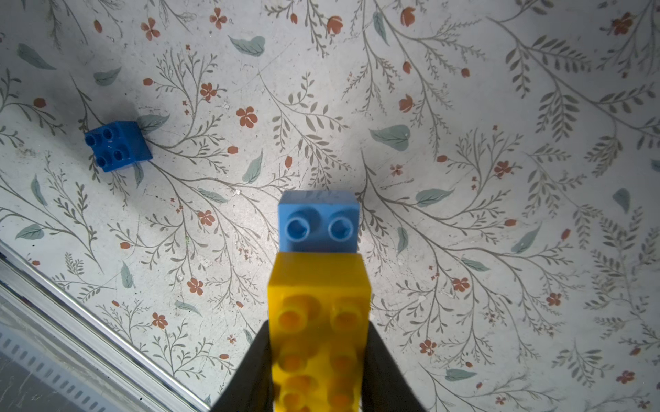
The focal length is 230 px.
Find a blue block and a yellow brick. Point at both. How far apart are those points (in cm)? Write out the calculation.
Blue block: pixel (319, 215), depth ≈ 8.7 cm
Yellow brick: pixel (319, 288), depth ≈ 7.2 cm
Offset across the image ≈ 2.0 cm
Depth offset = 8.7 - 7.2 = 1.5 cm
Total distance = sqrt(offset across the image^2 + depth offset^2) = sqrt(2.0^2 + 1.5^2) = 2.5 cm
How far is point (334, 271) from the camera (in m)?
0.078
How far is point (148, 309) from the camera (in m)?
0.249
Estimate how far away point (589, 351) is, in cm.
23.8
